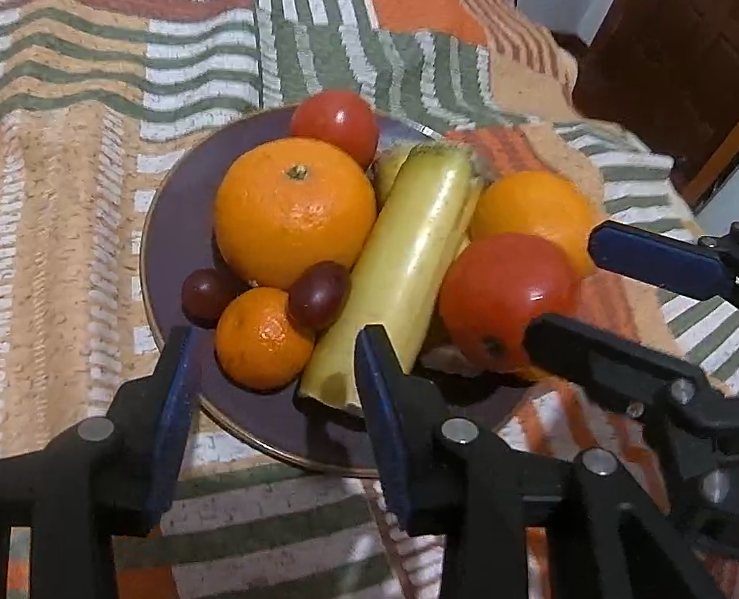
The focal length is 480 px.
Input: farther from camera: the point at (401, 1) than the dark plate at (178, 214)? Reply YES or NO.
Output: YES.
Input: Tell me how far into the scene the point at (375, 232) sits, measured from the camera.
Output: 178 mm.
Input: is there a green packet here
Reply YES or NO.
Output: NO.
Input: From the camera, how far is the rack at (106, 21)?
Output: Rack not visible.
